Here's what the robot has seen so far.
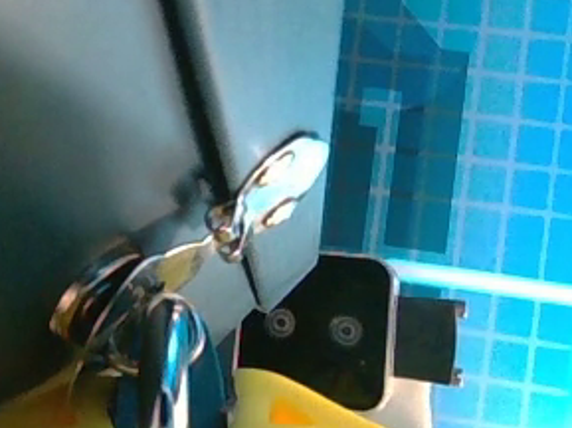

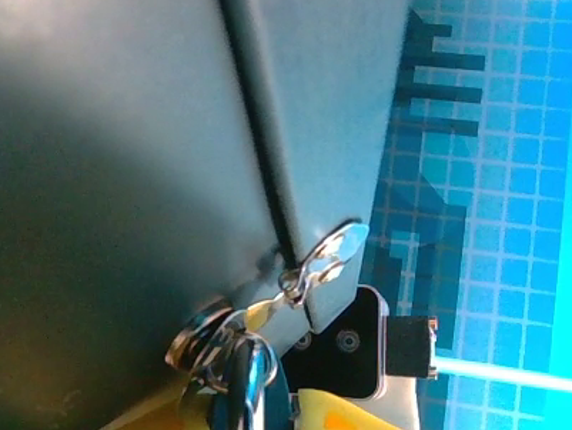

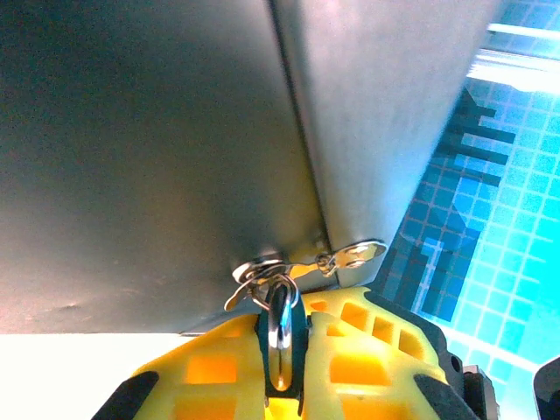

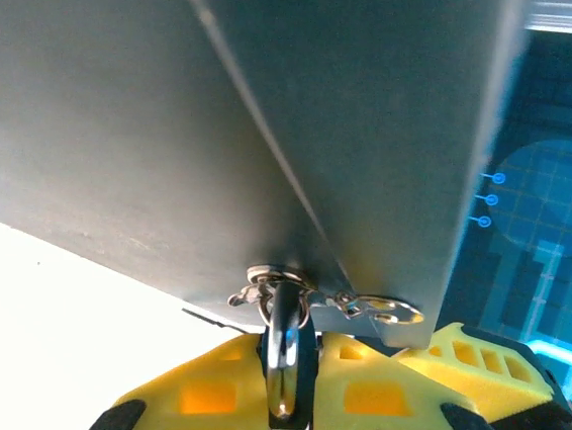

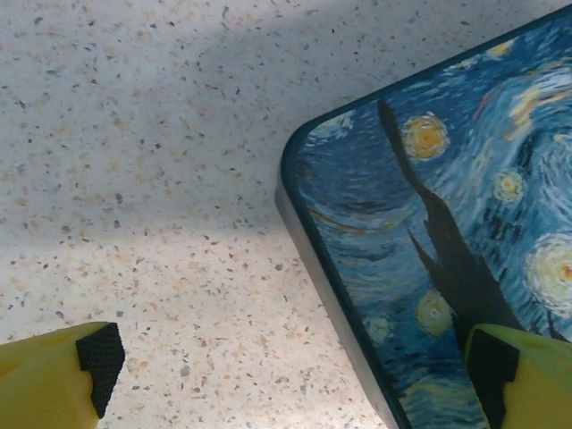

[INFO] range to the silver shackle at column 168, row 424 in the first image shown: 7 cm
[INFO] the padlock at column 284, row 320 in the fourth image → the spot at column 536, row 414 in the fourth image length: 14 cm
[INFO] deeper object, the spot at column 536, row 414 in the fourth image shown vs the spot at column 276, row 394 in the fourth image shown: the spot at column 536, row 414 in the fourth image shown
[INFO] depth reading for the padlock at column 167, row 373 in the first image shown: 7 cm
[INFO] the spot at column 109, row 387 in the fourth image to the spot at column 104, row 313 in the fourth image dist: 4 cm
